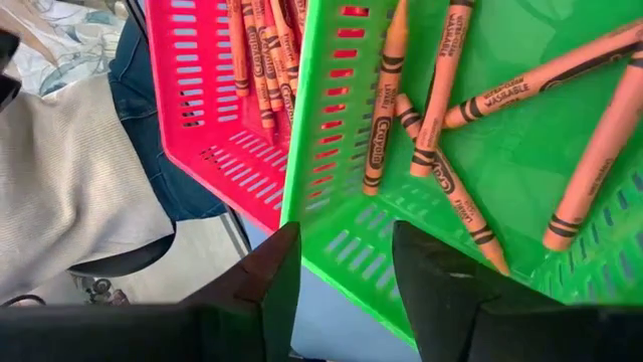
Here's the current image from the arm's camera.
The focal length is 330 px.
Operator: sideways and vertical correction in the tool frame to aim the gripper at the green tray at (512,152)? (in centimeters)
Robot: Go 6.5 cm right and 2.1 cm up.
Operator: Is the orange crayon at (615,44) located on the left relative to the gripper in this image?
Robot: No
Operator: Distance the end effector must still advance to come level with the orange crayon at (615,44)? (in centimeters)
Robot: 0.7 cm ahead.
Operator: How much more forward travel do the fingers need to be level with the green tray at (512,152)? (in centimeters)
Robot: 2.8 cm.
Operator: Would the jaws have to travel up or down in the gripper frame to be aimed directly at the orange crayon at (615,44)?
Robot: It's up in the gripper's frame.
